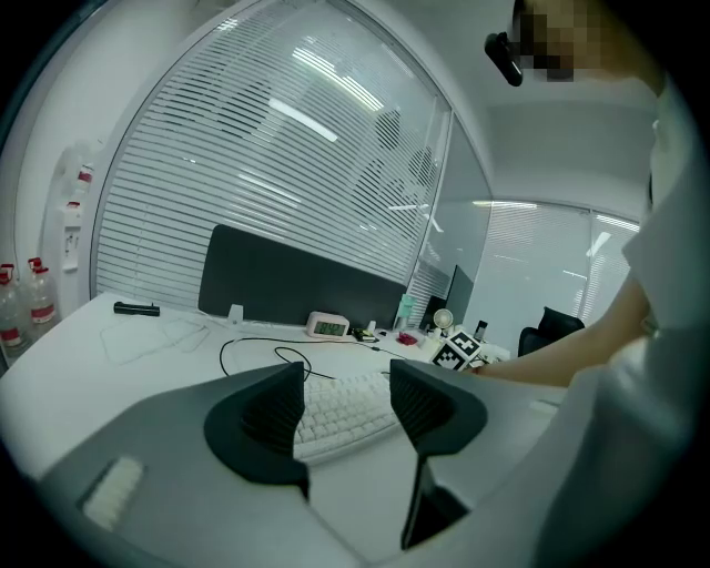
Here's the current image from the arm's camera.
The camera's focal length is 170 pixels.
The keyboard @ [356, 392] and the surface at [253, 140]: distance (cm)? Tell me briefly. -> Approximately 69.3 cm.
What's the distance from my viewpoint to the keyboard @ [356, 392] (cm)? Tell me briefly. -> I'd say 29.5 cm.
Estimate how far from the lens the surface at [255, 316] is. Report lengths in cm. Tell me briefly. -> Estimated at 44.4 cm.
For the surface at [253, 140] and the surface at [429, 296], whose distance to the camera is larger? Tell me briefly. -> My answer is the surface at [429, 296].
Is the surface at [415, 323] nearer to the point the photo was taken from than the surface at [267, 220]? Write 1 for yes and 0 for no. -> 0
